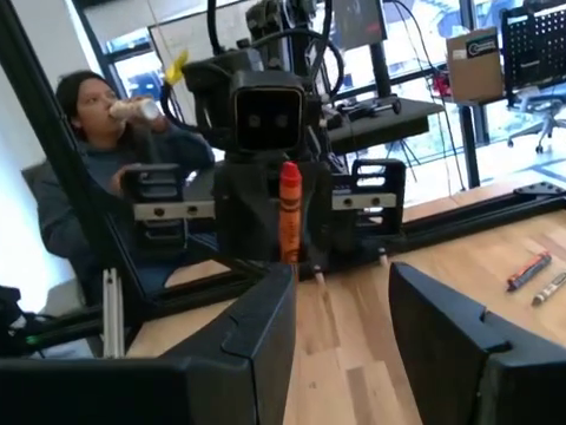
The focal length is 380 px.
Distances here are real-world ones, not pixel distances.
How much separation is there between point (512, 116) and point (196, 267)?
11.581 feet

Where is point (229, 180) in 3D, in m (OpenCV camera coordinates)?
(-0.032, -0.019, 0.232)

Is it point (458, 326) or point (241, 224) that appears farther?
point (241, 224)

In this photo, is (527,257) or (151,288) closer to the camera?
(527,257)

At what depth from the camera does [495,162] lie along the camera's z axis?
3187mm

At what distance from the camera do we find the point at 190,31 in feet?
9.51

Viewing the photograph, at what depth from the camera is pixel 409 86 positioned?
3145 millimetres

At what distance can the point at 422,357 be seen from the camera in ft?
0.26

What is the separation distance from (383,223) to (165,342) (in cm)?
43.4

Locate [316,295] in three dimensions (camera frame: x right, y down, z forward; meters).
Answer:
(0.052, 0.126, 0.579)

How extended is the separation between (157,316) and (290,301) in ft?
2.06

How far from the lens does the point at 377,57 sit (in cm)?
140.4

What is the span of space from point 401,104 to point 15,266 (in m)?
2.42

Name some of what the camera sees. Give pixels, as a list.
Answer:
- person (116,154)

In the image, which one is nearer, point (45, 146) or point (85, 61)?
point (45, 146)

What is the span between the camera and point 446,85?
2.21 meters

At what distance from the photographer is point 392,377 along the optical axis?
392 mm

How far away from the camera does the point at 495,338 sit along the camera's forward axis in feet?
0.20
